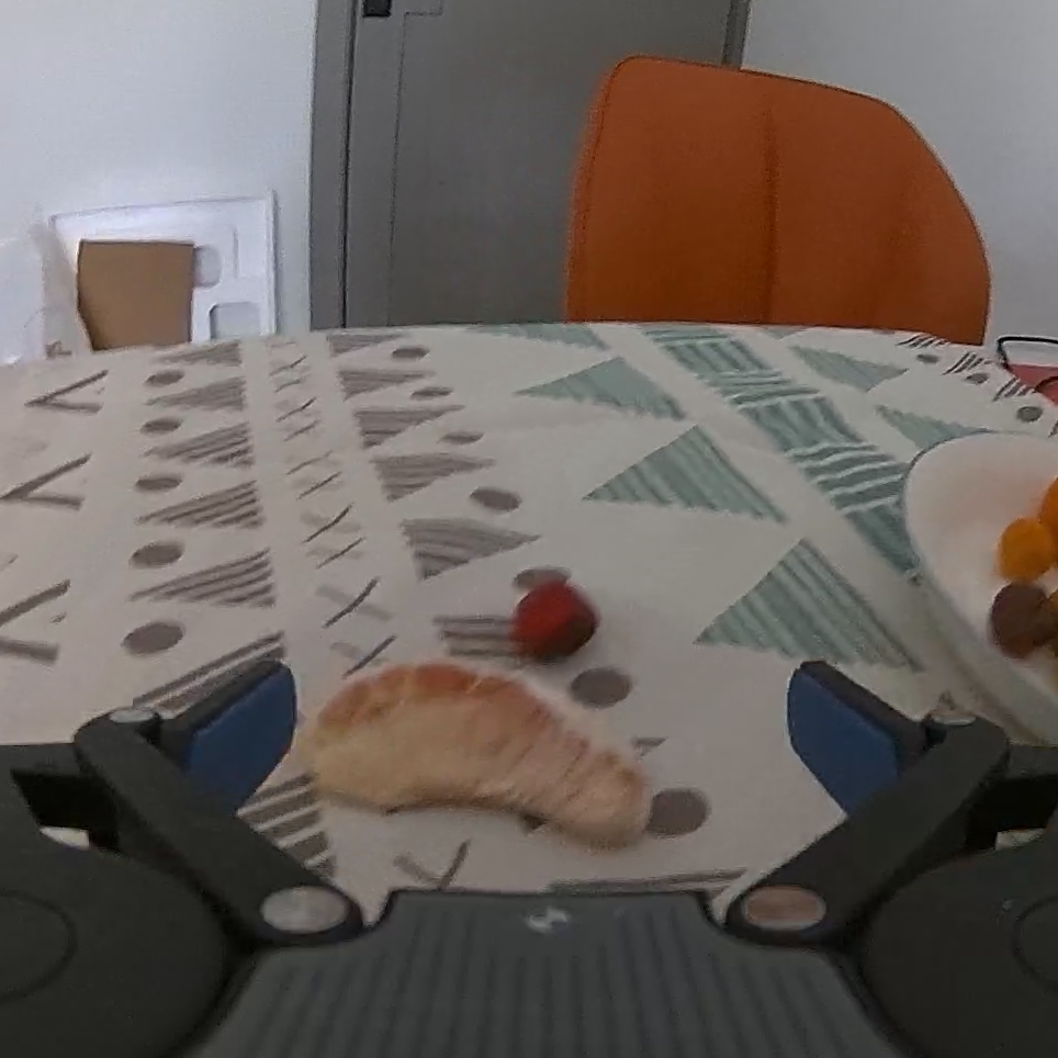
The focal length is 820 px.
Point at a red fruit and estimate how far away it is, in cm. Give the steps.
Position in the image: (551, 623)
Endpoints: (518, 648), (583, 596)
Span in pixels = √((583 − 518)² + (648 − 596)²) = 83 px
Actual span ≈ 2.4 cm
Depth = focal length × actual span / span in pixels = 820 × 2.4 / 83 = 23.7 cm
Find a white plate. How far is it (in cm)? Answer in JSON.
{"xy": [966, 490], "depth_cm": 29.6}
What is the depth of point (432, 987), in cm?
5.0
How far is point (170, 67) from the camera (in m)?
1.250
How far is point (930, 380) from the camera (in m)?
0.457
